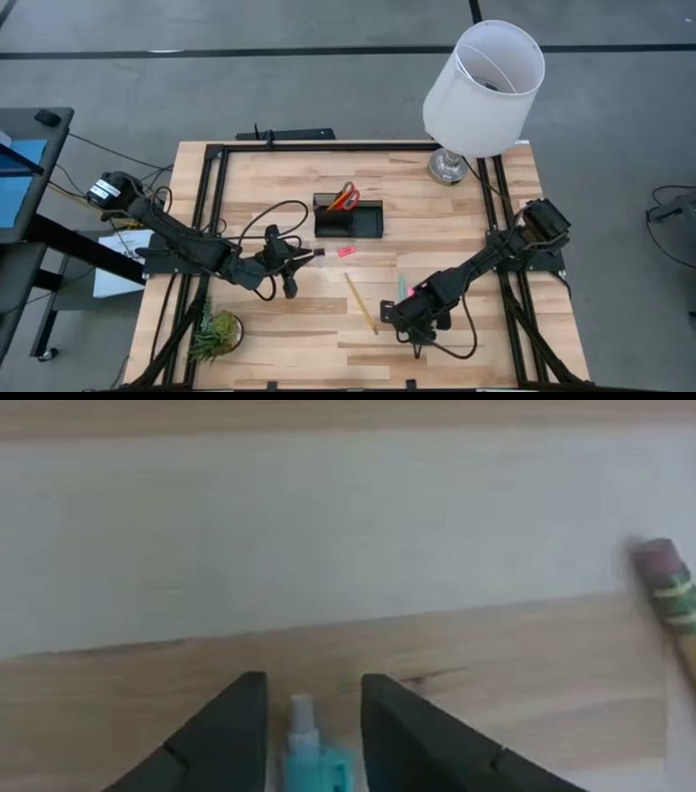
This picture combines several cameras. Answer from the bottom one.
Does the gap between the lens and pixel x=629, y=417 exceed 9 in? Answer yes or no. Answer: No.
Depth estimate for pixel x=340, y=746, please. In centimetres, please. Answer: The camera is 11.4 cm from pixel x=340, y=746.
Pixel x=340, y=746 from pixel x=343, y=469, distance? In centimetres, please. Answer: It's about 5.2 cm.
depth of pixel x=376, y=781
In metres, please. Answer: Approximately 0.096 m.
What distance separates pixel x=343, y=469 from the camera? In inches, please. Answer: The camera is 4.3 in from pixel x=343, y=469.
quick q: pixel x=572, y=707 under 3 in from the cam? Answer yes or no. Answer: No.
